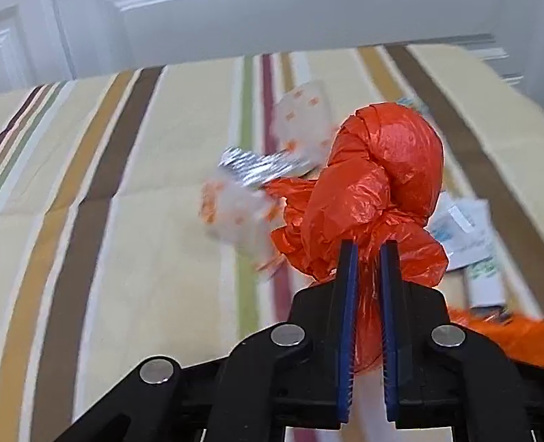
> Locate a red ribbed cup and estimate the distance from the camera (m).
This photo doesn't show any red ribbed cup.
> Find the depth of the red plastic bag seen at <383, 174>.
0.125 metres.
